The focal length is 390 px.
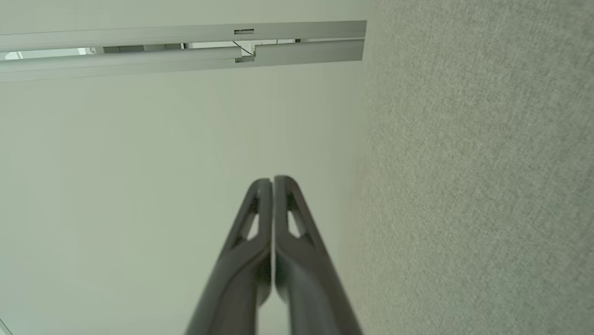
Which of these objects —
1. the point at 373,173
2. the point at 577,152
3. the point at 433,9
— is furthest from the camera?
the point at 373,173

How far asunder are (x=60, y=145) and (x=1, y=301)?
1.804ft

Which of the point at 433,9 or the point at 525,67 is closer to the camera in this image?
the point at 525,67

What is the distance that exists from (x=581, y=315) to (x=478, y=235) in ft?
0.211

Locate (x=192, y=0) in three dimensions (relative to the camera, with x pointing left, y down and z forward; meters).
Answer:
(0.179, -0.285, 0.634)

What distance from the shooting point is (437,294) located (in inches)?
10.52

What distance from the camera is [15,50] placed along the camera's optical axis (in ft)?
2.025

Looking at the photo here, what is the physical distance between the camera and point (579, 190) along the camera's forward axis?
15.8cm

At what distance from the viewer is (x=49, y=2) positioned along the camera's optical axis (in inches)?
23.48

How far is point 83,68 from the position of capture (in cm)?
65.1

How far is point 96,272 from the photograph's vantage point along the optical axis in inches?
37.42

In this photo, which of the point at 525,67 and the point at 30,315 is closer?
the point at 525,67

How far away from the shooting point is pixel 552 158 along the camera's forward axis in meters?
0.168

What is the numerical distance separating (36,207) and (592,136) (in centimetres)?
95.2

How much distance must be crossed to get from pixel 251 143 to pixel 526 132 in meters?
0.662

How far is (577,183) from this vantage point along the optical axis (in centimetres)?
15.8

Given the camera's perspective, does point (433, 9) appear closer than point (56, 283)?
Yes

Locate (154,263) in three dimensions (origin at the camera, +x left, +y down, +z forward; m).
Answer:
(0.368, 0.248, 0.972)

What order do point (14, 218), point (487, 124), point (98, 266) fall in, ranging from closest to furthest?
point (487, 124)
point (14, 218)
point (98, 266)

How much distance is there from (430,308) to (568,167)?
0.152 meters

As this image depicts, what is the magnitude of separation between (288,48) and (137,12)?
273 mm

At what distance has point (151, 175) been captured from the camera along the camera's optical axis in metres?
0.815

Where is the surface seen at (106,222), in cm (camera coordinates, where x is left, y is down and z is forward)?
(44.5, 12.8, 86.6)
